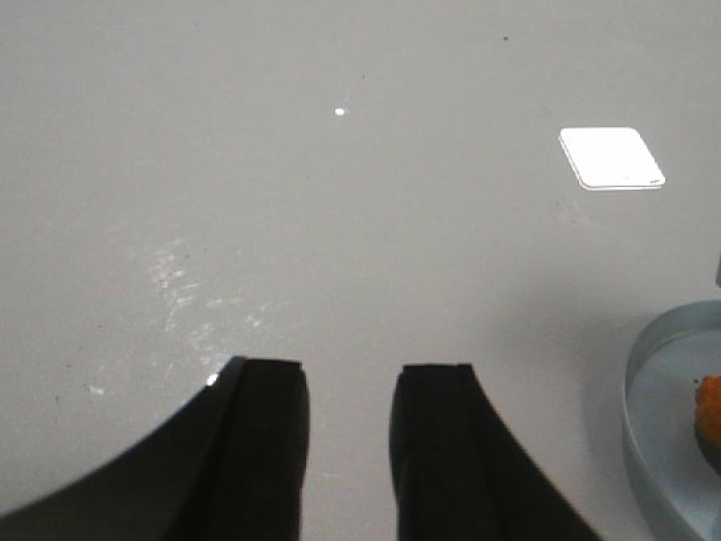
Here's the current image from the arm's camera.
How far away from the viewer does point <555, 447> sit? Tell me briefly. In camera coordinates, point <555, 447> has a depth of 36.4 centimetres.
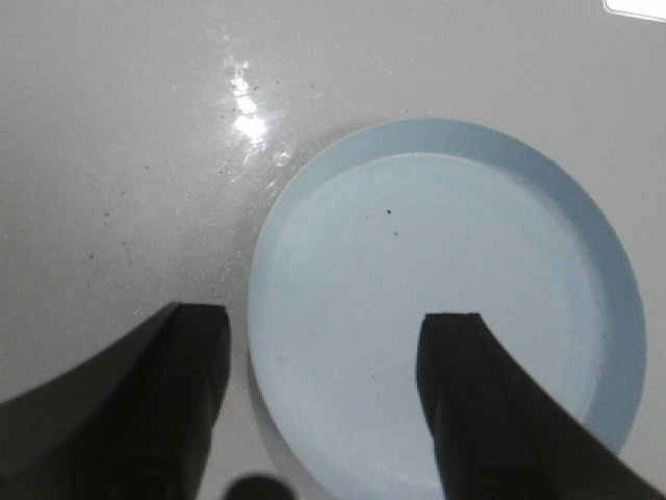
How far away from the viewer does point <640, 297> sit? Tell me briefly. In camera coordinates, point <640, 297> has a depth of 24.8 centimetres.
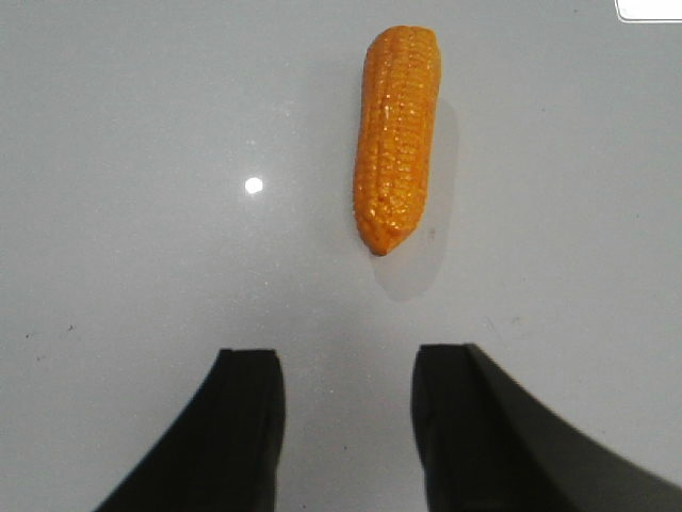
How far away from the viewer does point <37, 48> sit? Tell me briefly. In camera coordinates, point <37, 48> has a depth of 36.7 centimetres.
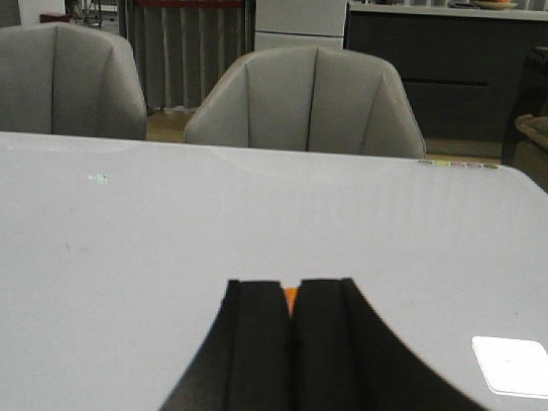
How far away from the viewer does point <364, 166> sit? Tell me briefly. In camera coordinates, point <364, 166> has a depth of 83.7 centimetres.
